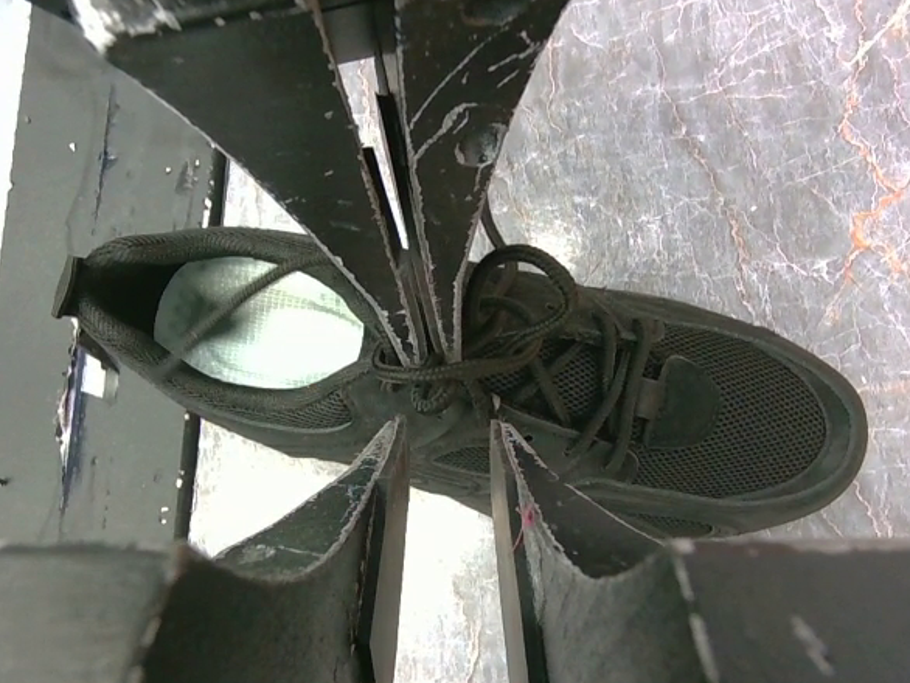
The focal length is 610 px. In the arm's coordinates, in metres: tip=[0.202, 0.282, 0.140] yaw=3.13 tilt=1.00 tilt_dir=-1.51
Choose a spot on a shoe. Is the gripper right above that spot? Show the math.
Shoe: at (702, 427)
Going straight down, the gripper lands at: (464, 443)
Offset right in the image ≈ 0.075 m
Offset up in the image ≈ 0.005 m
Image right, in the arm's axes = (cos(yaw), sin(yaw)) = (cos(3.13), sin(3.13)) = (-1.000, 0.012)
Image up, in the arm's axes = (-sin(yaw), cos(yaw)) = (-0.012, -1.000)
Move = offset right · image right + offset up · image up = 0.075 · (-1.000, 0.012) + 0.005 · (-0.012, -1.000) = (-0.075, -0.004) m
Target = tip + move = (0.202, 0.282) + (-0.075, -0.004) = (0.127, 0.278) m
Distance to move = √((-0.075)² + (-0.004)²) = 0.075 m
Lined up (within 0.02 m)? 0.075 ≥ 0.02, so no
